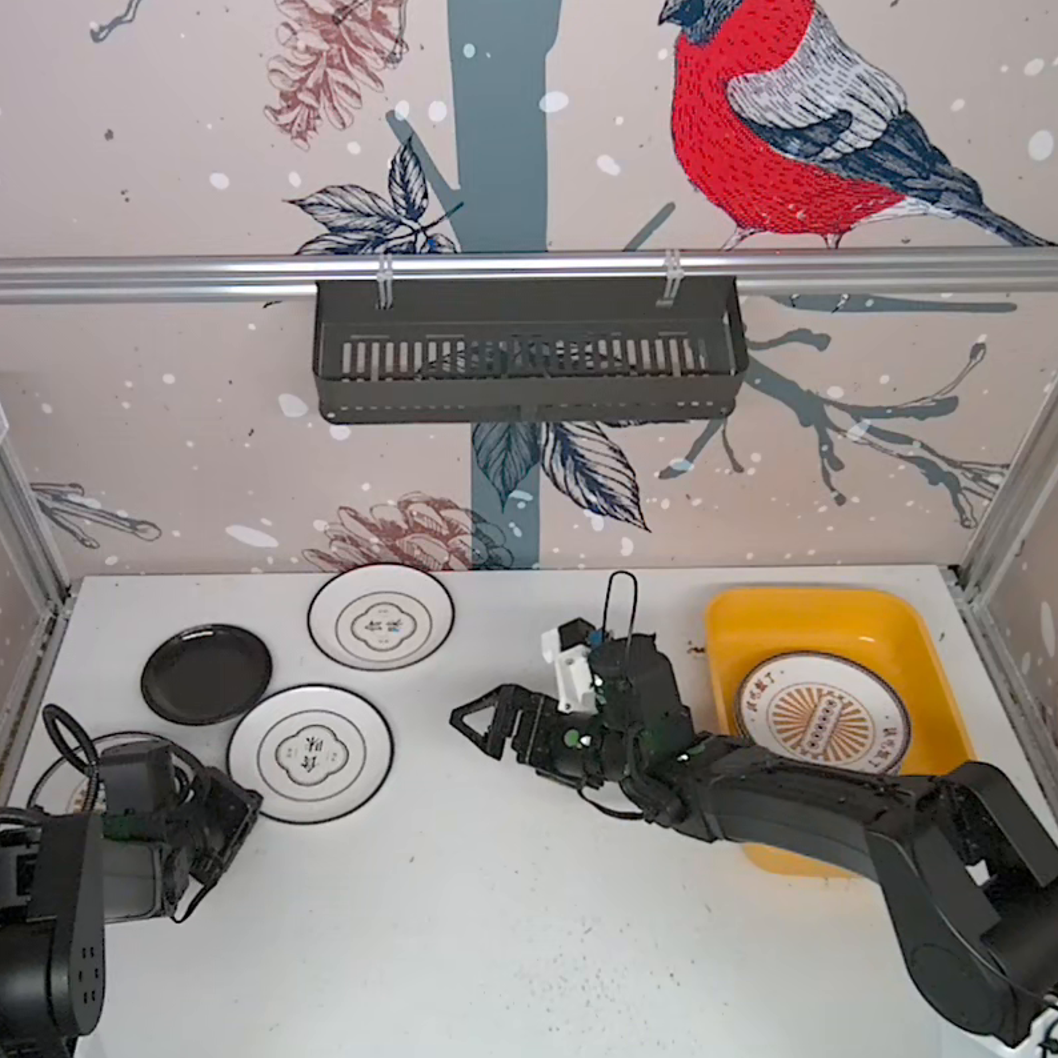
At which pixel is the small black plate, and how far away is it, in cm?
(205, 673), 112.7 cm
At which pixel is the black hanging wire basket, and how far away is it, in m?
(618, 360), 1.066 m
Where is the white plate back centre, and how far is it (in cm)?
(367, 617), 118.4 cm
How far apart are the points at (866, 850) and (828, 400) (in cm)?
70.5
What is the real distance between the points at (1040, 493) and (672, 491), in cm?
42.2
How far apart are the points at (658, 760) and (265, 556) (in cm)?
66.3
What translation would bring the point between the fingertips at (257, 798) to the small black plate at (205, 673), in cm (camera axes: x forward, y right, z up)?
11.3, -8.5, 13.0
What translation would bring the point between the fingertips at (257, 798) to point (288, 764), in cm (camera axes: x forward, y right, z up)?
3.0, 2.7, 3.3
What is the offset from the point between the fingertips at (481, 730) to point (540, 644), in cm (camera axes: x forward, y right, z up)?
-3.4, 5.4, 8.3
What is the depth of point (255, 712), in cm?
107.0
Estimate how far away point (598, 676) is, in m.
0.769
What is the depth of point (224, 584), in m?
1.228
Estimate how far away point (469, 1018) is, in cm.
87.6
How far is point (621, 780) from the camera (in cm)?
76.8
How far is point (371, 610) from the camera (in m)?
1.192
